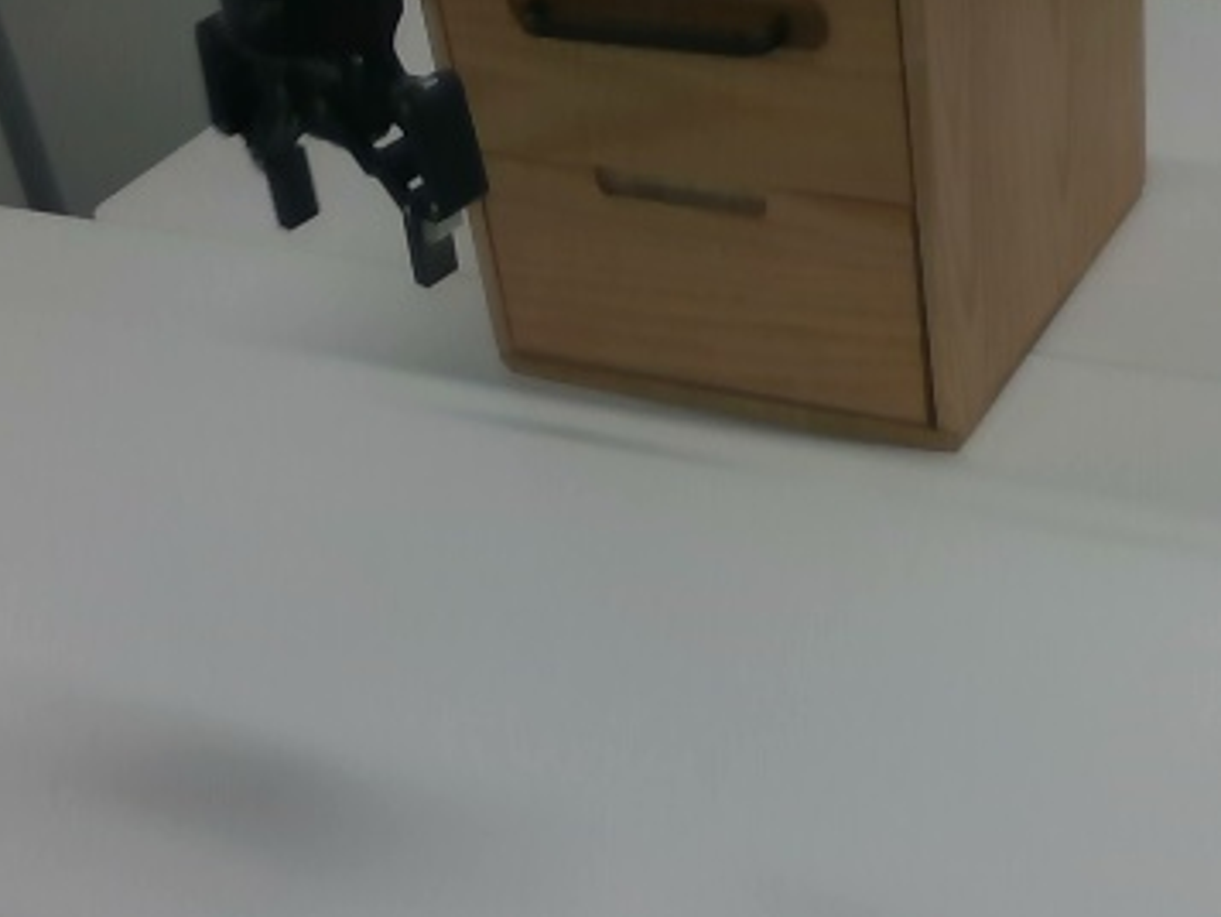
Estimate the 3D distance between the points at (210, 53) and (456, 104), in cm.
13.7
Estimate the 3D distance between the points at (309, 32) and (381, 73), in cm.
3.9
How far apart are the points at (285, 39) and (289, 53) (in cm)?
0.6
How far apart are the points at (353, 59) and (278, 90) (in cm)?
4.9
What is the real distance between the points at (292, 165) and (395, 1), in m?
0.122
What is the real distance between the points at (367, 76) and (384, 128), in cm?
3.4
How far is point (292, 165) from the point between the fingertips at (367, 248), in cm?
5.3
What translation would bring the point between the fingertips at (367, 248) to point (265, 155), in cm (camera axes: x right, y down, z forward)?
-4.5, -4.2, -0.9
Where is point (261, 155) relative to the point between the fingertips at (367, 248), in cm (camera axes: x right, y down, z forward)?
-4.7, -4.2, -0.7
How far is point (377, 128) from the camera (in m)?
0.896
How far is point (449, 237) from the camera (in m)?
0.918
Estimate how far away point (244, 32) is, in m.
0.863
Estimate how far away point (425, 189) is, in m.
0.885
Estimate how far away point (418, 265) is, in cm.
92.0
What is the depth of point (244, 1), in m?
0.853
